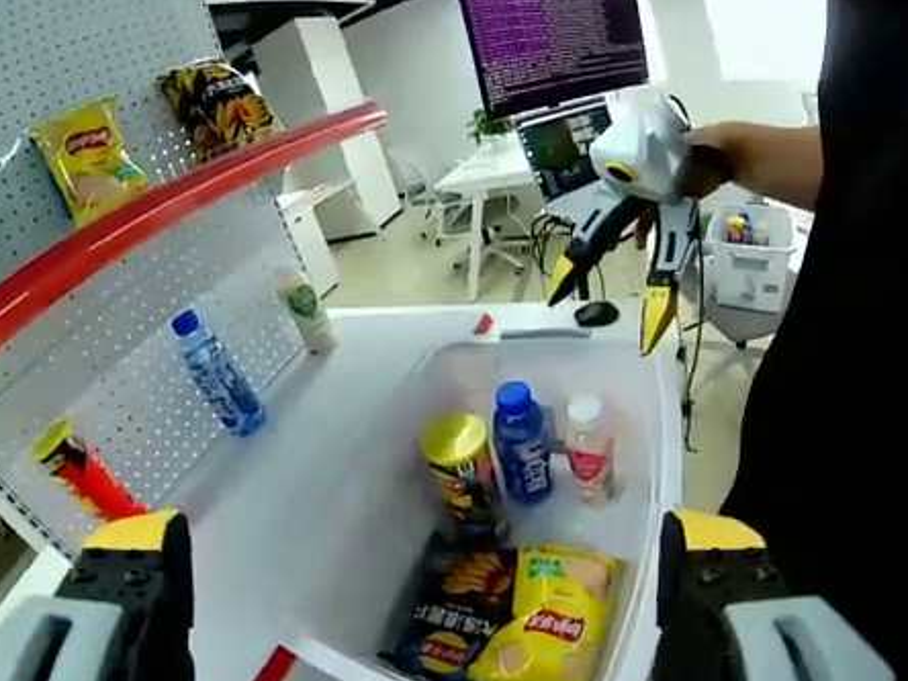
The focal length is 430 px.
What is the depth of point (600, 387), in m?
0.479
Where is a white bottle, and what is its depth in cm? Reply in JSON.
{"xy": [587, 440], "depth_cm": 44.3}
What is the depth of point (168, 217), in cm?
31.8
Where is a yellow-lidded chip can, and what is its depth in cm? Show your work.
Pixel: (457, 448)
Edge pixels: (438, 486), (493, 474)
Apparent size = sqrt((493 - 438)^2 + (486 - 474)^2) = 56 px
Real size ≈ 5.9 cm
Depth = focal length * real size / apparent size = 430 * 5.9 / 56 = 45.3 cm
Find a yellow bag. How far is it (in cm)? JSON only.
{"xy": [542, 653], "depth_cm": 31.5}
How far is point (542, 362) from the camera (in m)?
0.504
